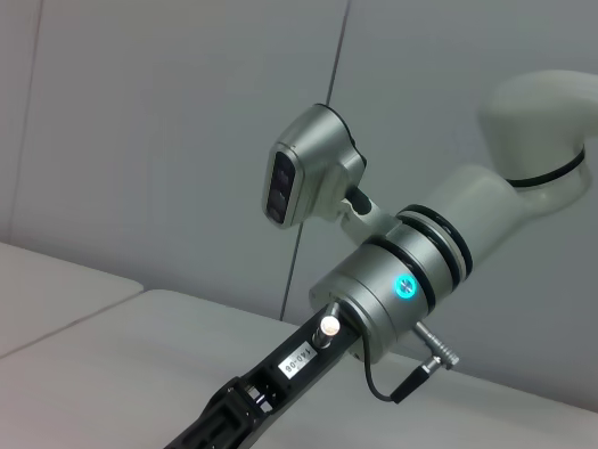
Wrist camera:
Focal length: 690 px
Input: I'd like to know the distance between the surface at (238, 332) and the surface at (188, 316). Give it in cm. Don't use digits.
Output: Six centimetres.
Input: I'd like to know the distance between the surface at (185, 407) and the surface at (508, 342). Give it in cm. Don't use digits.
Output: Forty-one centimetres.
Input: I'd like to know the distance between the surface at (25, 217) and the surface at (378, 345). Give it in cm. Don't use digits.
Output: Sixty-three centimetres.
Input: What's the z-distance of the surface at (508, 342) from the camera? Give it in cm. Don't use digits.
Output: Eighty centimetres.
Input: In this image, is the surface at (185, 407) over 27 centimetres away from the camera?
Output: Yes.
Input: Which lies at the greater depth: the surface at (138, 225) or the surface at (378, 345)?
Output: The surface at (138, 225).
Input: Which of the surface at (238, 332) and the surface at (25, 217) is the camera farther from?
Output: The surface at (25, 217).
